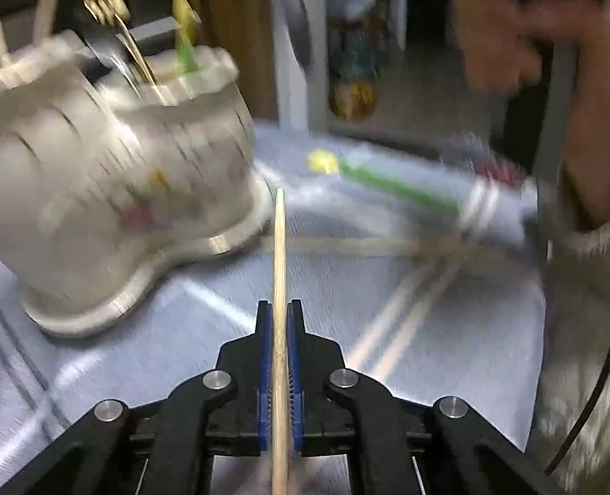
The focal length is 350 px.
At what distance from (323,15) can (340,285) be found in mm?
1249

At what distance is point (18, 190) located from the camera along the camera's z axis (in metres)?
0.095

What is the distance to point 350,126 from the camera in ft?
5.126

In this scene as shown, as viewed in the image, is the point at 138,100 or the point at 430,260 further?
the point at 430,260

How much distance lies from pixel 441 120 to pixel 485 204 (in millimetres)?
1663

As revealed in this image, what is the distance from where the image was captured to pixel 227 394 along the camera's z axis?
0.076 meters

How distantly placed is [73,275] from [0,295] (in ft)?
0.441

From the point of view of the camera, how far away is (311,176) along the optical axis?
29.0 centimetres

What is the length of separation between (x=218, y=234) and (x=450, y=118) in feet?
6.142

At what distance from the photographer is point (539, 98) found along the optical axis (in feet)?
0.360

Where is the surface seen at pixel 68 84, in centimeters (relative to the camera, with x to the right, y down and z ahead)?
(-9.7, -6.7, 10.7)

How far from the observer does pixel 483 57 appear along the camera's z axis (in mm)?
114

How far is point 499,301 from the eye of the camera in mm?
191

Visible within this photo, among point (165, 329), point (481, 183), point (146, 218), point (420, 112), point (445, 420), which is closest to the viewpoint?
point (445, 420)

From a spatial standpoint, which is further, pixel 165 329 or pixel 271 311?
pixel 165 329

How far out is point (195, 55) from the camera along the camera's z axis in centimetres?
17.8

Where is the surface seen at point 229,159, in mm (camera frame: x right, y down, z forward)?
(-37, -43, 164)

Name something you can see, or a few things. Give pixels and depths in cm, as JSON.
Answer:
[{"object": "cream floral ceramic holder", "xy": [100, 174], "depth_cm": 12.6}, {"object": "grey striped cloth", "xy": [179, 332], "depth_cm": 18.0}, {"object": "thin wooden chopstick", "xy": [279, 247], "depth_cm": 15.5}, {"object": "green spoon", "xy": [393, 183], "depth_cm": 28.3}]
